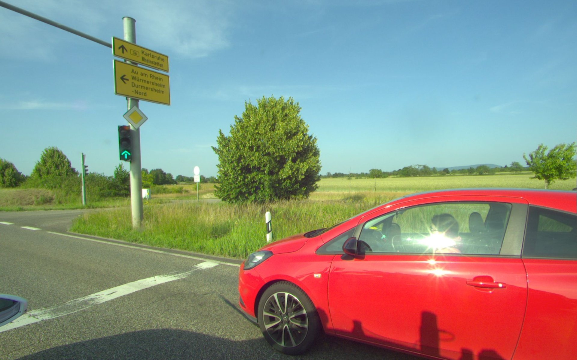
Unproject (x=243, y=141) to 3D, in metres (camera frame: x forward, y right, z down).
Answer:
(17.40, -2.67, -2.48)

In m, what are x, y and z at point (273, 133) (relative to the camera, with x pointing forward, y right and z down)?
(17.47, -0.93, -2.95)

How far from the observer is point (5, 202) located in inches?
979

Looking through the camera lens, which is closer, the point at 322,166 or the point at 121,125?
the point at 121,125

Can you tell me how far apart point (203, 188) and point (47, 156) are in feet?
132

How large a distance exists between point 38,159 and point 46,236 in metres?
38.9

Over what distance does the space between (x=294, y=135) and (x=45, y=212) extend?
15861mm

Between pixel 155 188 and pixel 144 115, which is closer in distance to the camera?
pixel 144 115

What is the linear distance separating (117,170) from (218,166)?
57.1ft

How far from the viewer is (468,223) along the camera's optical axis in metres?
2.29

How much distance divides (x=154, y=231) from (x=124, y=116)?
3.95 m

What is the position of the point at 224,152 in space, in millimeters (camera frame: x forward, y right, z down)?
(18891, -4158, -2057)

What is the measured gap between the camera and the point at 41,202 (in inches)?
980

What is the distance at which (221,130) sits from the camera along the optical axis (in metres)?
18.5

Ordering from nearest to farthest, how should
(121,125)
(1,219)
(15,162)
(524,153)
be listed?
(121,125) < (1,219) < (524,153) < (15,162)

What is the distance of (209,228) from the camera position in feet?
28.0

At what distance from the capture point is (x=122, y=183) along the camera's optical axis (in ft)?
100.0

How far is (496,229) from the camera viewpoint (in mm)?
2659

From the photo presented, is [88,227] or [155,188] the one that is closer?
[88,227]

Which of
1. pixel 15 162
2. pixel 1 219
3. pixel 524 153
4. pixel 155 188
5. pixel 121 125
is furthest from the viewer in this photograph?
pixel 155 188

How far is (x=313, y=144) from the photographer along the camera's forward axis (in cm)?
1930

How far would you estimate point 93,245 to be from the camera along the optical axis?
801 centimetres

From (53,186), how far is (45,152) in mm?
16203
